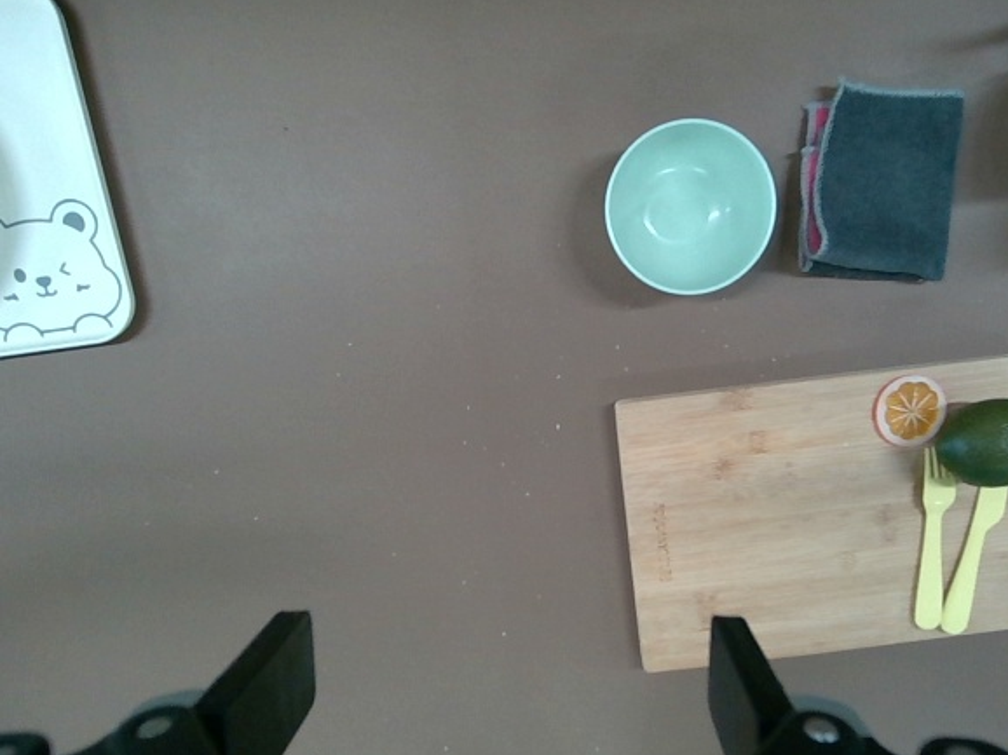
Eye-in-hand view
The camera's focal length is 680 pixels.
What would you say the width of the green bowl at (691, 187) is? Probably around 0.117 m.
What width must the gripper clear to close on the orange slice at (909, 414)? I'd estimate 0.055 m.
How far back from the lens is the orange slice at (909, 414)? Roughly 0.528 m.
